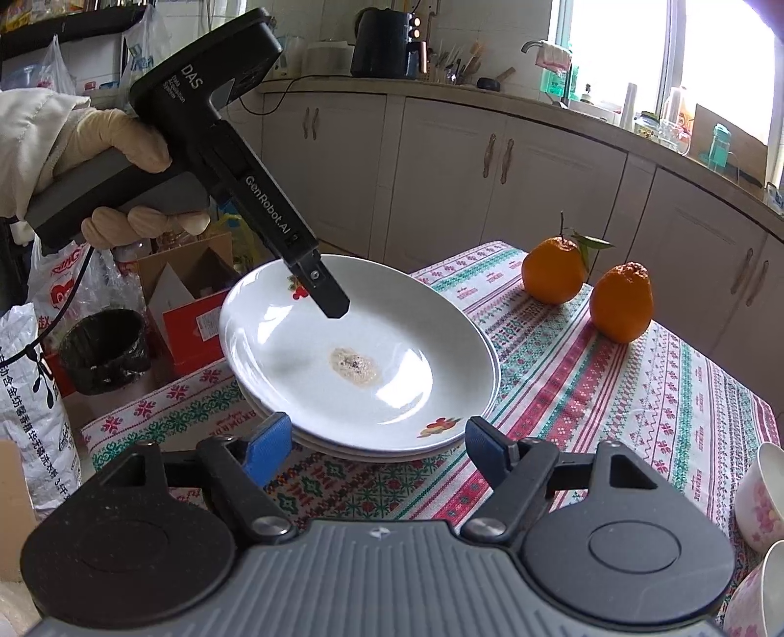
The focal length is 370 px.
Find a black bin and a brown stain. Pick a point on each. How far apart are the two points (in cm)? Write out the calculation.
Black bin: pixel (106, 348), depth ≈ 77.8 cm
Brown stain: pixel (353, 365), depth ≈ 26.0 cm
Difference in the image plane ≈ 71.7 cm
Depth difference = 77.8 − 26.0 = 51.8 cm
Distance = √(difference in the image plane² + depth difference²) = √(71.7² + 51.8²) = 88.5 cm
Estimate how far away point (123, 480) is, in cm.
6.7
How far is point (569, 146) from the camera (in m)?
0.819
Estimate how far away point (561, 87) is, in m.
1.059
